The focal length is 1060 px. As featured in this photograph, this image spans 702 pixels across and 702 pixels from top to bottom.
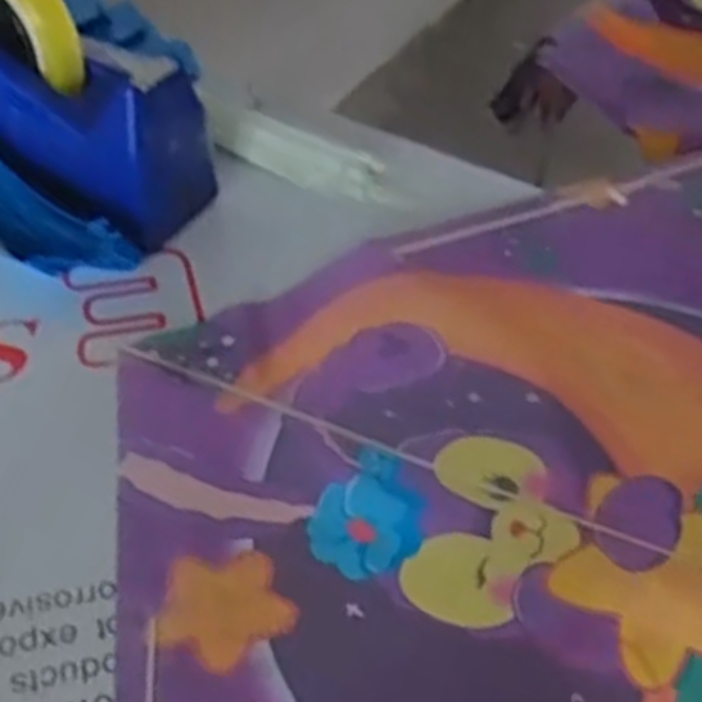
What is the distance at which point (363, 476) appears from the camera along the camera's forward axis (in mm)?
511

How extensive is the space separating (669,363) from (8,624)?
1.204 feet

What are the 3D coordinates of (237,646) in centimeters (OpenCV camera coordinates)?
(-4.9, 12.6, 44.7)

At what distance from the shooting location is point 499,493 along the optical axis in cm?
50.9

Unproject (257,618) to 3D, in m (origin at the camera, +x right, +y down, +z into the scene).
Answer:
(-0.041, 0.117, 0.458)

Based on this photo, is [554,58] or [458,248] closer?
[458,248]

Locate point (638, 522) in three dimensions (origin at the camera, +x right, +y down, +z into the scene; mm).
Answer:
(139, 82, 497)

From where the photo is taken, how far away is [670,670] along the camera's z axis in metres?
0.439

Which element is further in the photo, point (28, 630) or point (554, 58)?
point (554, 58)

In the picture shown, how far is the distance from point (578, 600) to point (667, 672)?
0.164 feet

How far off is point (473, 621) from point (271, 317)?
0.222 m

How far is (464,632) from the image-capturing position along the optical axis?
45.5 centimetres

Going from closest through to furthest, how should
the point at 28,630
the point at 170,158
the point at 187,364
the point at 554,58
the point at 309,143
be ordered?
the point at 28,630 → the point at 187,364 → the point at 170,158 → the point at 309,143 → the point at 554,58

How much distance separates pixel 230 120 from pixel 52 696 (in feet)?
1.341

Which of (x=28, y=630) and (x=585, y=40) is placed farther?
(x=585, y=40)

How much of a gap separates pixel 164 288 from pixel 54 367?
0.271 ft

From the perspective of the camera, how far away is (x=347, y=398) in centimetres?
55.0

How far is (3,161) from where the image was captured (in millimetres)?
636

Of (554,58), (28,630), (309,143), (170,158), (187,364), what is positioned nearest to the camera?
(28,630)

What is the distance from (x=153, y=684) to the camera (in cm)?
43.4

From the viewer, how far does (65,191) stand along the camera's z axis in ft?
2.124

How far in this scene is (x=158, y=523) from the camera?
49.7 cm

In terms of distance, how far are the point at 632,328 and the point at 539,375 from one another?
77 mm
